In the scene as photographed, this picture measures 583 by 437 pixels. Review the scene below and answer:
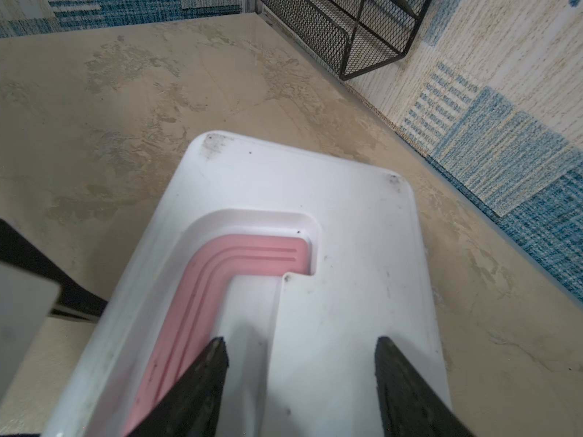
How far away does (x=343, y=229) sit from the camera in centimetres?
12.5

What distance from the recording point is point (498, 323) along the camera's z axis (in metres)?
0.25

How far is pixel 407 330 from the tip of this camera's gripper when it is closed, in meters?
0.05

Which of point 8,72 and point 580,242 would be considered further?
point 8,72

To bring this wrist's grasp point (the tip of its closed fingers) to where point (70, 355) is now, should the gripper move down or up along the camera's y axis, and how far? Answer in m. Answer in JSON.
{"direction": "down", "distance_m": 0.045}

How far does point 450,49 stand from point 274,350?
402 millimetres

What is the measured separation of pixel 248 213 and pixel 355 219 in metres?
0.06

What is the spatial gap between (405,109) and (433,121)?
51 mm

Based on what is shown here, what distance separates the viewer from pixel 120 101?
13.05 inches

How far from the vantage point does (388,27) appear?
1.136 feet

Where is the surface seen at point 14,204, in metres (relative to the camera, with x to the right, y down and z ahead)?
(-0.260, -0.013, 0.241)

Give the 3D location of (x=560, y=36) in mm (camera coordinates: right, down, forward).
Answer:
(274, -173, 238)

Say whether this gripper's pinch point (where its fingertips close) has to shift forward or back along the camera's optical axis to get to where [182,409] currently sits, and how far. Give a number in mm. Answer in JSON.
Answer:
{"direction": "back", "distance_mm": 30}

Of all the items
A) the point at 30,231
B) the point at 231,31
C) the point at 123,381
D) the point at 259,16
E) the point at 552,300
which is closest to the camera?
the point at 123,381

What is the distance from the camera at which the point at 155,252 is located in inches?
4.45

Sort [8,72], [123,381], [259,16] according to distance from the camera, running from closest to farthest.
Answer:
[123,381]
[8,72]
[259,16]

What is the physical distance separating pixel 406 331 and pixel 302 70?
45.1 centimetres

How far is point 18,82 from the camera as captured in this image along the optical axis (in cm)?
32.1

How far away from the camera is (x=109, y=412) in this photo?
9.1 cm

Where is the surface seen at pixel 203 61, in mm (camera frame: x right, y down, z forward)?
(-144, -241, 406)

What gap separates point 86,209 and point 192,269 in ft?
0.67

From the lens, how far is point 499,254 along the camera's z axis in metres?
0.30

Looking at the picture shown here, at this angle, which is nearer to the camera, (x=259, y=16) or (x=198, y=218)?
(x=198, y=218)

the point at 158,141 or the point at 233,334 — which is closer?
the point at 233,334

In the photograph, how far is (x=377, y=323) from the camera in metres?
0.10

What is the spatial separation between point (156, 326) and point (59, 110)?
13.55 inches

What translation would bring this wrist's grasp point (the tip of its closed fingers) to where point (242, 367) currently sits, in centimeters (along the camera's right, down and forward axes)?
(-2.3, 0.9, 1.1)
